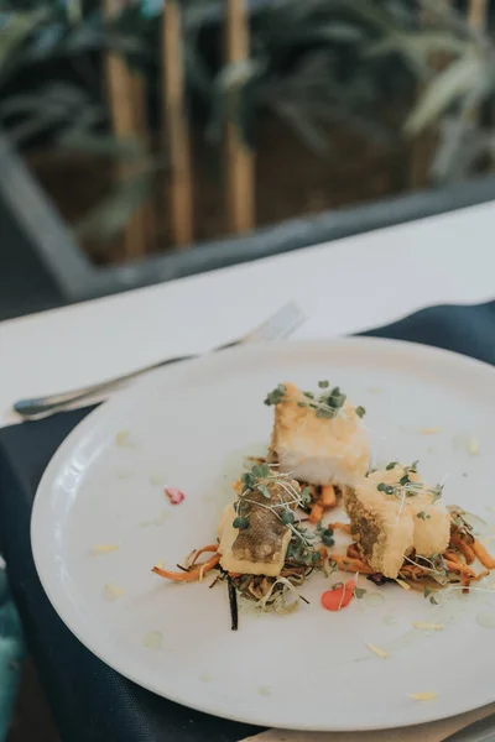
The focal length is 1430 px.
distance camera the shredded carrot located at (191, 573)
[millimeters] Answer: Approximately 724 mm.
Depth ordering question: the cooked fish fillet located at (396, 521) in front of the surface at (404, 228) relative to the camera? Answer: Yes
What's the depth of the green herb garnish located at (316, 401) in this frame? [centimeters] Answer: The camera is 76.9 cm from the green herb garnish located at (316, 401).
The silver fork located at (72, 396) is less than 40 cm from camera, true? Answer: No
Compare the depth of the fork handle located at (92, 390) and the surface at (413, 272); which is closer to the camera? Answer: The fork handle located at (92, 390) is the nearer one.
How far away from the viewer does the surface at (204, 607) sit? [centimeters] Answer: The surface at (204, 607) sits about 71.1 cm away.
